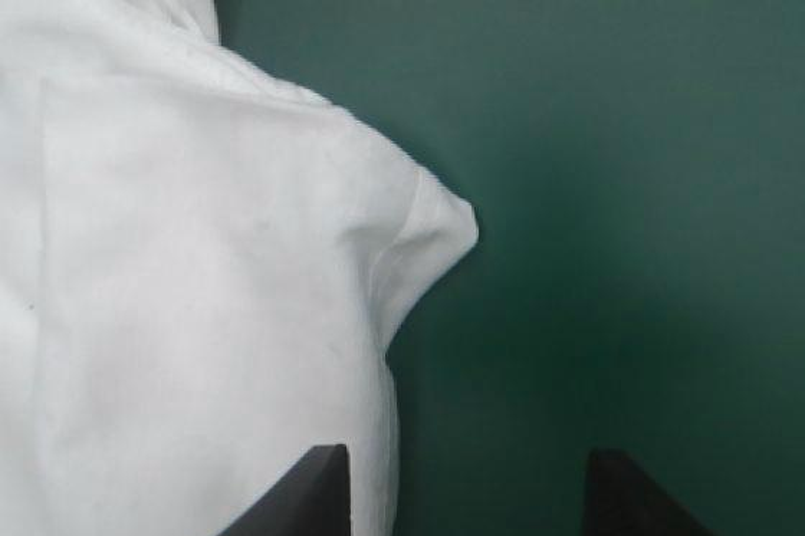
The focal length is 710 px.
Which way to the T-shirt seen at (187, 331) from the tool tip, left or right? Answer: Left
how far forward along the tool axis is the T-shirt seen at (187, 331) relative to the finger tips
In m, please. Answer: Around 0.059 m
